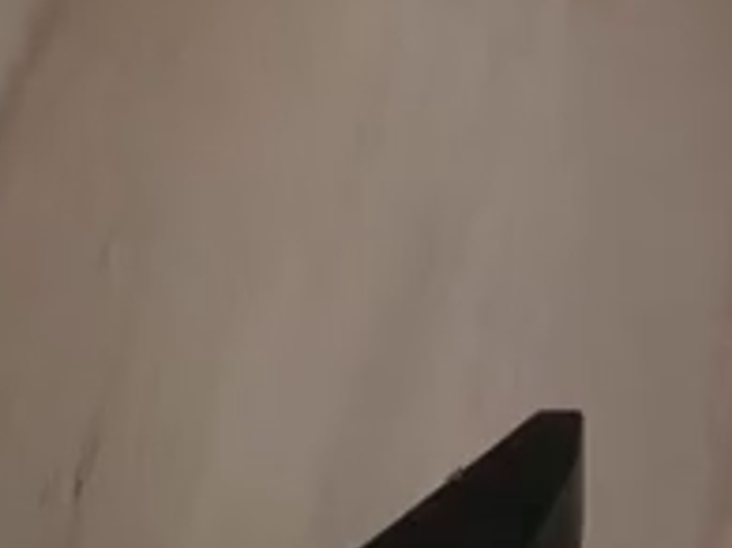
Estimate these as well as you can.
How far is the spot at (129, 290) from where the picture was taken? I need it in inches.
about 8.1 inches
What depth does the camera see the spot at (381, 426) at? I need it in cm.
about 20.1 centimeters
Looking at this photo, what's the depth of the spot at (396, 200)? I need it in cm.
about 21.2 centimeters
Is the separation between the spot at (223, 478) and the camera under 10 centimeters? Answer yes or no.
no
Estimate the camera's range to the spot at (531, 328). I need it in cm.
about 20.8 centimeters
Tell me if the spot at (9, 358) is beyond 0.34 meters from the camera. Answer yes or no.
no
